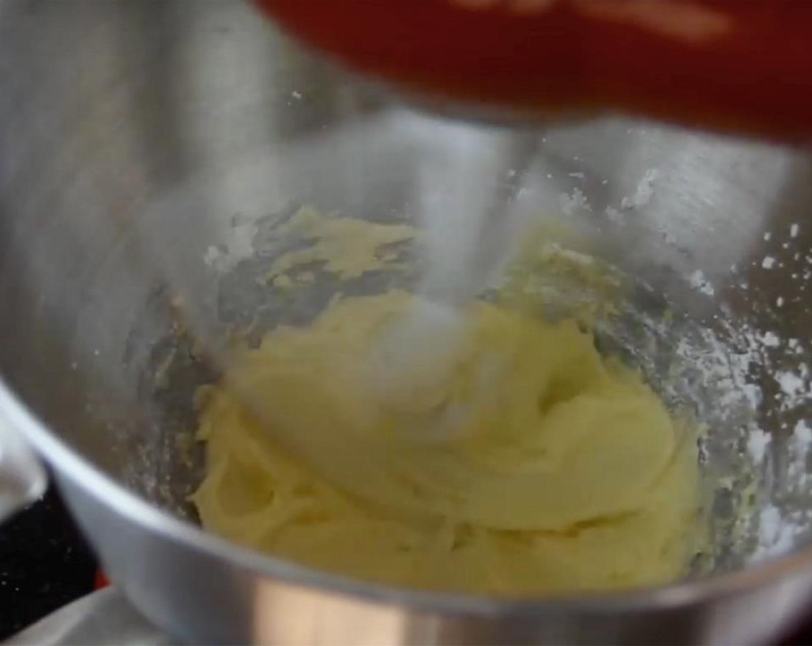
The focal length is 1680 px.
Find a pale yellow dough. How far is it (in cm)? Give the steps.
Position in the image: (450, 458)
Endpoints: (202, 425), (694, 487)
Apparent size = sqrt((694 - 202)^2 + (487 - 425)^2) = 496 px
Physical size ≈ 13.5 cm
Depth = focal length * physical size / apparent size = 1680 * 13.5 / 496 = 45.7 cm
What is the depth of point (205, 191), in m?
0.452
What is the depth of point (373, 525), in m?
0.446
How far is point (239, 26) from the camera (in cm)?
43.7
